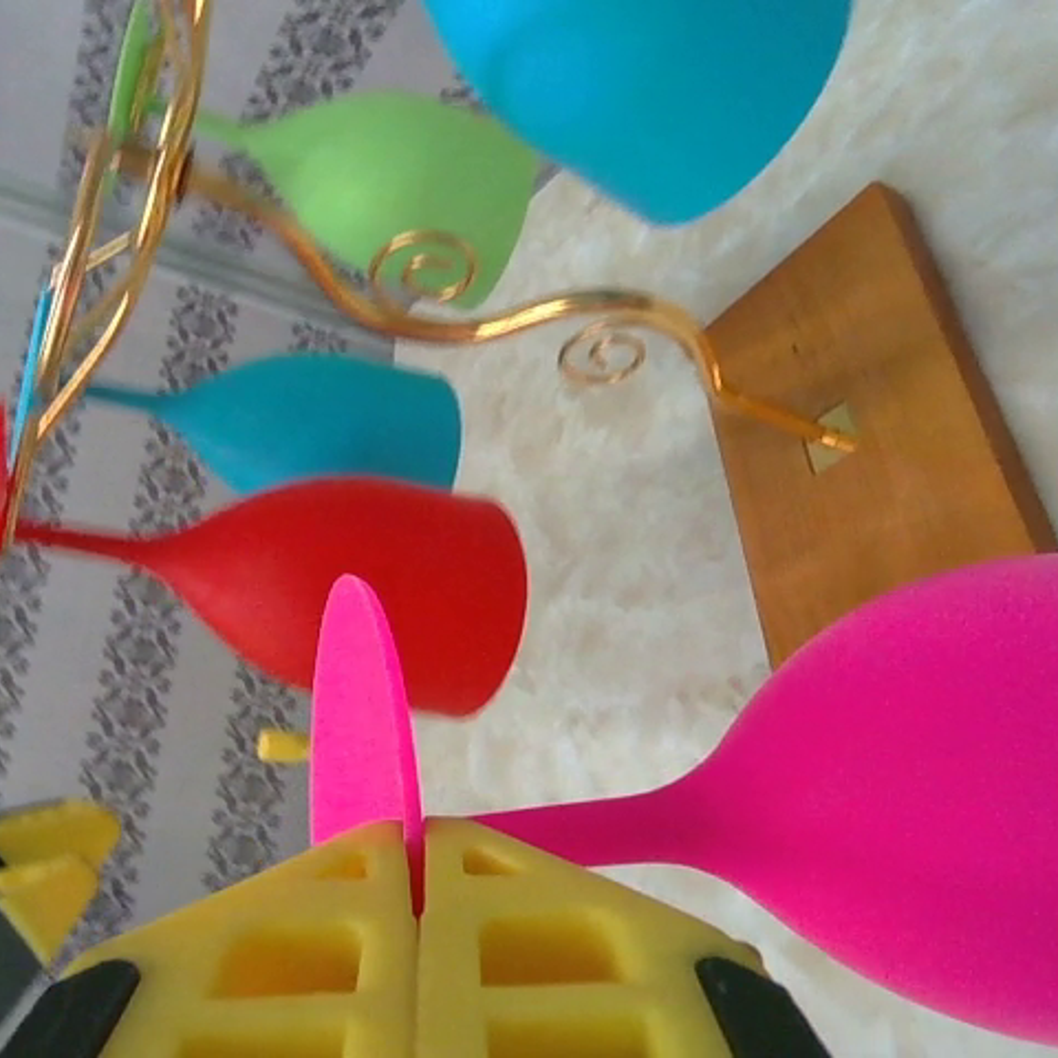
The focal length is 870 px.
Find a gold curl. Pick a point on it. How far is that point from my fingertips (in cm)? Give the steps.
Where the fingertips would meet: pixel (409, 865), depth ≈ 9.3 cm
Gold curl: pixel (444, 252), depth ≈ 29.2 cm
Forward = object depth - fingertip depth = 29.2 - 9.3 = 19.9 cm
Right of the fingertips ≈ 1.3 cm
Down from the fingertips ≈ -13.2 cm
Total distance = sqrt(forward^2 + right^2 + down^2) = sqrt(19.9^2 + 1.3^2 + (-13.2)^2) = 23.9 cm
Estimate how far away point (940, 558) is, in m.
0.327
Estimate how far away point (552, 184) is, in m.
0.714
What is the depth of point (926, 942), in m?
0.119
